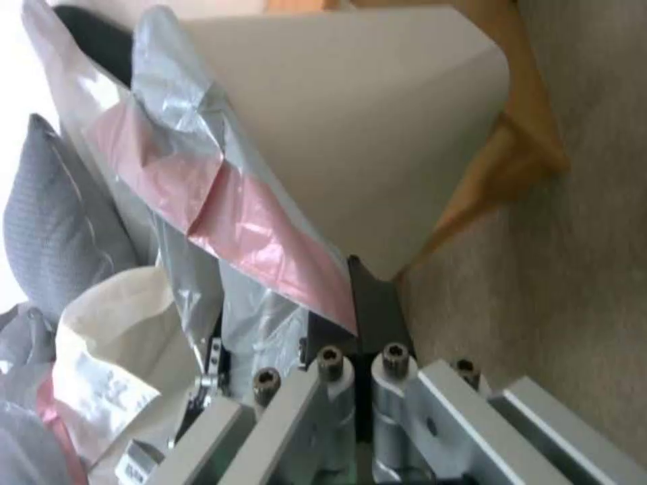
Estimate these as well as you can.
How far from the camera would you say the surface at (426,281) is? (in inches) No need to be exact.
around 28 inches

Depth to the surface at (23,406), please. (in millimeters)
around 419 millimeters

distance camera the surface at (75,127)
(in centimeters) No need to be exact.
around 66 centimeters

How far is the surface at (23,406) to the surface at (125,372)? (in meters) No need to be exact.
around 0.15 meters

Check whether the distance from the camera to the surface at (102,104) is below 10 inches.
no

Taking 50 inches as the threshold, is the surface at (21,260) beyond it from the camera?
no

